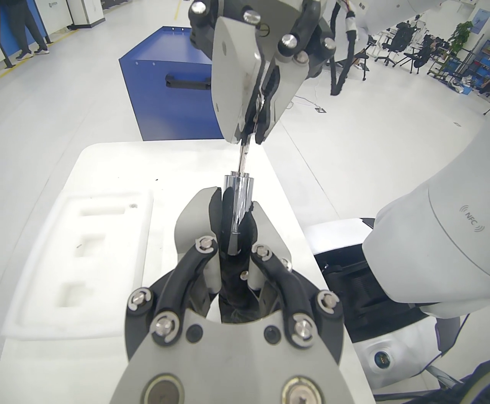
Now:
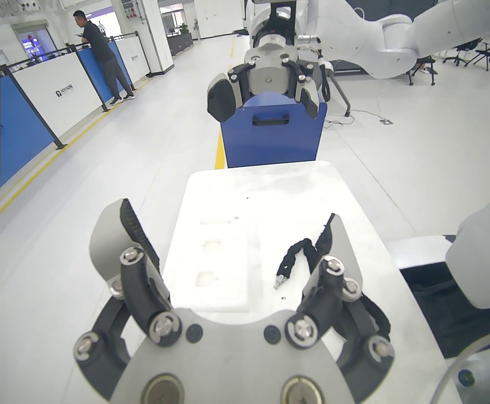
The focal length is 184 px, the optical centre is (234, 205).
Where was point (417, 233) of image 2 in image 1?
[338, 215]
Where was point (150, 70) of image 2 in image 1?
[73, 21]
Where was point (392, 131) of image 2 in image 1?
[325, 120]
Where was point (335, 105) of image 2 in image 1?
hidden
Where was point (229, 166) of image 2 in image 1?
[143, 139]
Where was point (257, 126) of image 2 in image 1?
[172, 88]
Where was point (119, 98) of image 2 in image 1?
[28, 51]
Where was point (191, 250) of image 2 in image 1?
[59, 252]
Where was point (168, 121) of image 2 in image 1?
[88, 83]
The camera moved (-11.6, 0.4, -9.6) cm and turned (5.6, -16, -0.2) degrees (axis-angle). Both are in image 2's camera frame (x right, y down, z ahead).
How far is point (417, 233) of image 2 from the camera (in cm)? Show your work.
Same point in image 1: (338, 215)
Lens distortion: too large to triangulate
Estimated depth ≈ 112.6 cm
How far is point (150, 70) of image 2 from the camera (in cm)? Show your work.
Same point in image 1: (73, 21)
Lens distortion: too large to triangulate
Estimated depth ≈ 500.0 cm
